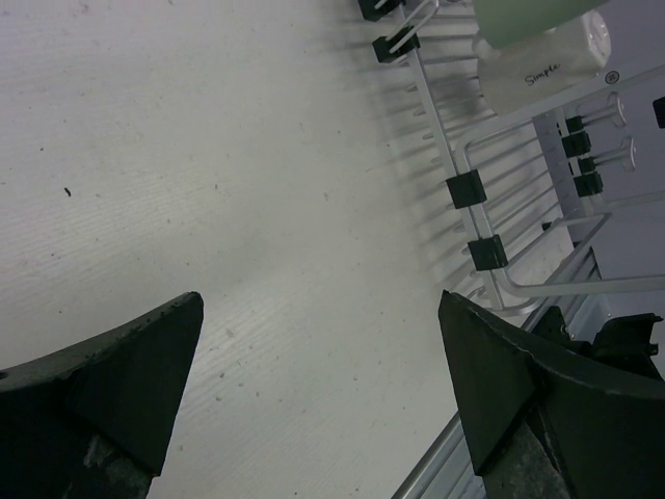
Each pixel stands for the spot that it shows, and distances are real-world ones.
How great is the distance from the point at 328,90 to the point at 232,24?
0.328ft

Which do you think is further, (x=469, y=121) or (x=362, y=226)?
(x=469, y=121)

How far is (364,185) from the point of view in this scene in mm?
392

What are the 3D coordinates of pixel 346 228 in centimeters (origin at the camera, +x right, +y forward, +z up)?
(0.7, 37.1, 2.2)

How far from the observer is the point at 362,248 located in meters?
0.380

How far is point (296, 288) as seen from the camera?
32.9 centimetres

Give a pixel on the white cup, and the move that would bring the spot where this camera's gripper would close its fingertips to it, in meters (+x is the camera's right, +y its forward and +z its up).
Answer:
(546, 64), offset (0.220, 0.262, 0.217)

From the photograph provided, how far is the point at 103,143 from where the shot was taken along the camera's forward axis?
0.252 metres

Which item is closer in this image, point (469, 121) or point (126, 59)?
point (126, 59)

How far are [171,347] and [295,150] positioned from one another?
0.252m

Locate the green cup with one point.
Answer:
[525, 19]

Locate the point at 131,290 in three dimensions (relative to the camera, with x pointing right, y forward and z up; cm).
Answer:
(-13.0, 25.2, -2.4)

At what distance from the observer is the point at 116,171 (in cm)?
25.5

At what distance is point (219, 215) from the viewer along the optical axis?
11.61 inches

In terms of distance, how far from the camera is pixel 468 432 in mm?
118

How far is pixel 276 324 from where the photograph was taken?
0.314m

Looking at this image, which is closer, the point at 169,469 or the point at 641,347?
the point at 169,469

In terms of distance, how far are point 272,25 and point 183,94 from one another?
114mm

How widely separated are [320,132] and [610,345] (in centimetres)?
38.3
